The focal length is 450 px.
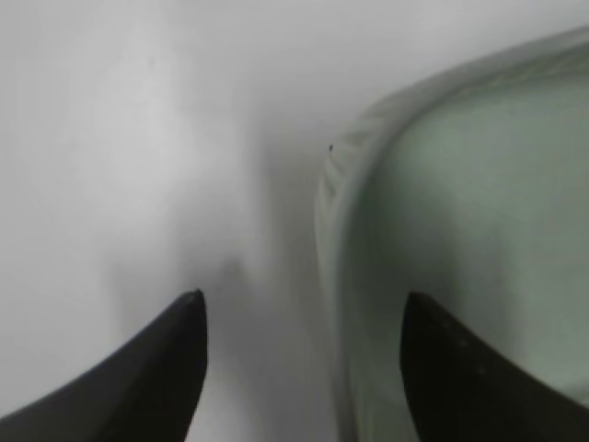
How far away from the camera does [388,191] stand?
0.156 metres

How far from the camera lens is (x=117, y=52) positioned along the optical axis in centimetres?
15.1

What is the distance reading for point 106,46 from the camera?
15.0 cm

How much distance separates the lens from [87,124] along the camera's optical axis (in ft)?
0.505

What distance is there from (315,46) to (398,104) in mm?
35

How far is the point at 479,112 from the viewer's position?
0.506ft

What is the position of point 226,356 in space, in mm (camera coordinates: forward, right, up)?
(174, -27, -57)

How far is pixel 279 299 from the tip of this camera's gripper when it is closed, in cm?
5.2

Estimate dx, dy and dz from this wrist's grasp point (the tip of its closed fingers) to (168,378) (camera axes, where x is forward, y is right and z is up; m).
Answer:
(-0.030, -0.028, -0.001)

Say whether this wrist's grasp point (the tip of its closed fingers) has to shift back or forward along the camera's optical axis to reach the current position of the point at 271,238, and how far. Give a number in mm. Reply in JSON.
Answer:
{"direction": "forward", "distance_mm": 46}

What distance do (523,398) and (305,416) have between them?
0.411 ft

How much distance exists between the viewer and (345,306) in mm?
163

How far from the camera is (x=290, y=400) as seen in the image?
0.180m

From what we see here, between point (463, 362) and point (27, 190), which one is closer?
point (463, 362)

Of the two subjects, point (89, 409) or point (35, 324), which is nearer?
point (89, 409)

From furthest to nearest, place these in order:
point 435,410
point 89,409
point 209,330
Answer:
point 209,330 > point 435,410 > point 89,409

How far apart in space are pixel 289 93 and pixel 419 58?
4.7 cm

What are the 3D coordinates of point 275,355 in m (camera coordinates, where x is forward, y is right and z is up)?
(0.175, -0.008, -0.057)

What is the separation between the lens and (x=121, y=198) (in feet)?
0.522

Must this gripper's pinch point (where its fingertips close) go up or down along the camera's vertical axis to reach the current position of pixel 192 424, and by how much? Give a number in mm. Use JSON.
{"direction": "down", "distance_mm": 52}

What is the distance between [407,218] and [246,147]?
0.203 ft

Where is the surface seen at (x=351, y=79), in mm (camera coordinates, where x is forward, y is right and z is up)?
(159, 19, 45)

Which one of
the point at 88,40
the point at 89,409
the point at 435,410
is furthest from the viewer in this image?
the point at 88,40

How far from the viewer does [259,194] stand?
163mm

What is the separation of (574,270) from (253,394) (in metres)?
0.130

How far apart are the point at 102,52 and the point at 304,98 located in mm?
68

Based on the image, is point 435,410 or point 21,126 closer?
point 435,410
